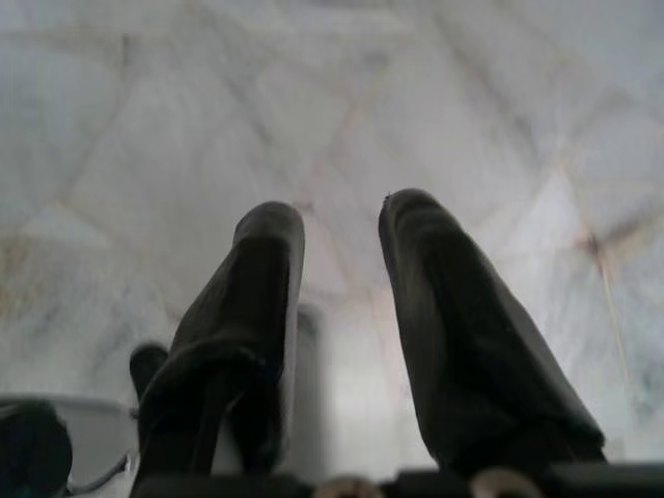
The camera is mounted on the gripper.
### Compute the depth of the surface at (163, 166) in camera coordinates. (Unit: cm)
64.7 cm

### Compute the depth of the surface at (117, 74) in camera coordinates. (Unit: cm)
65.7 cm

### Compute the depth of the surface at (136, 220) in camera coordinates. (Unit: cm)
64.6 cm

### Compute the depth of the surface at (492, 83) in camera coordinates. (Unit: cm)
63.9 cm

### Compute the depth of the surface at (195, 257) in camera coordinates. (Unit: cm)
64.3 cm

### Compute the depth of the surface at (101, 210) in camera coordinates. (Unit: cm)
64.8 cm

